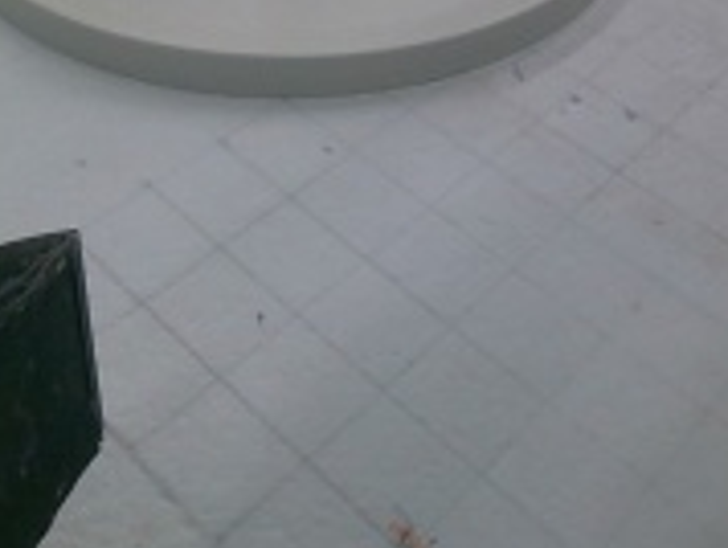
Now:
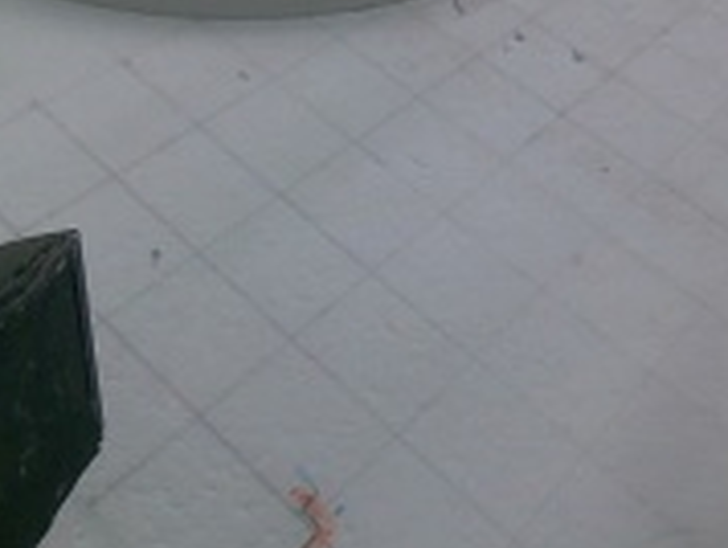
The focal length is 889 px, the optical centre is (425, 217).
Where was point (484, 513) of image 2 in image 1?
[561, 542]
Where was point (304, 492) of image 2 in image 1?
[401, 526]
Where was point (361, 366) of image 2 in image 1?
[446, 412]
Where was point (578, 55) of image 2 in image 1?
[631, 113]
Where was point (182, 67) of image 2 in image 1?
[272, 144]
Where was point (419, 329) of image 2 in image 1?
[495, 377]
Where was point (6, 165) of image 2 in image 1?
[127, 241]
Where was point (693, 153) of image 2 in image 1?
out of view
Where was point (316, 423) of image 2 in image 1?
[409, 464]
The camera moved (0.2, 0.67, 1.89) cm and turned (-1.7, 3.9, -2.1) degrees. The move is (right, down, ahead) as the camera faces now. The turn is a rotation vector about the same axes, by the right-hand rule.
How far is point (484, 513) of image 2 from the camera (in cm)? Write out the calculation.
In image 1: (561, 542)
Lens distortion: small
Corrected for the turn = (561, 542) rotated by (1.7, -3.9, 2.1) degrees = (487, 514)
Shift in x = 487 - 484 = 3 px, too small to triangulate
Depth by eye ~ 13.2 cm
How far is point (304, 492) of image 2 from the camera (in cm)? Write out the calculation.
In image 1: (401, 526)
Lens distortion: small
Corrected for the turn = (401, 526) rotated by (1.7, -3.9, 2.1) degrees = (330, 496)
Shift in x = 330 - 304 = 26 px
Pixels from centre = 330 - 425 = -95 px
Depth = (focal length * move right - pixels from centre * move ahead) / shift = (889 * 0.2 - (-95) * 1.89) / 26 = (177.8 - (-179.55)) / 26 = 357.35 / 26 = 13.7 cm
